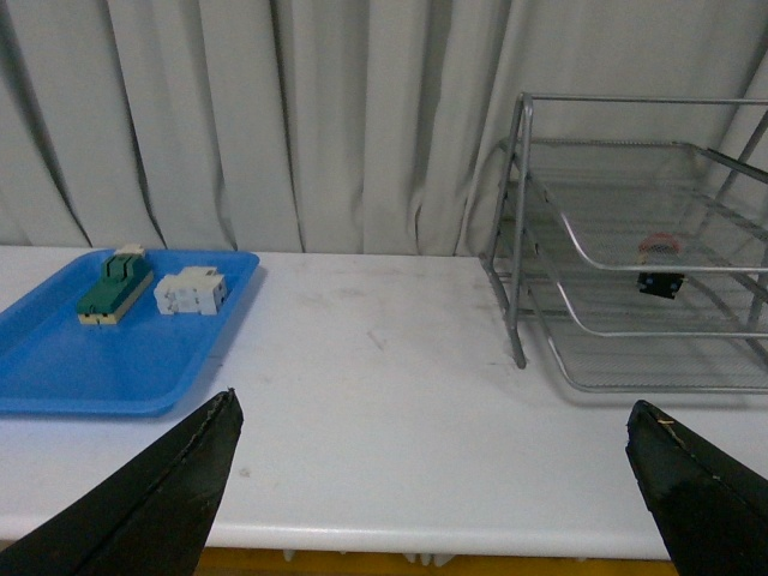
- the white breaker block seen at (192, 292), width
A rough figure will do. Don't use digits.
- nine centimetres
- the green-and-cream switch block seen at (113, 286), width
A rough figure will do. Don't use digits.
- six centimetres
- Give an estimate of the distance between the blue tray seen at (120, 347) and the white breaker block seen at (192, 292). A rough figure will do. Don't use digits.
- ten centimetres
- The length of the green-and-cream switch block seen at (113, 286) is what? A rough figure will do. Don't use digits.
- twelve centimetres
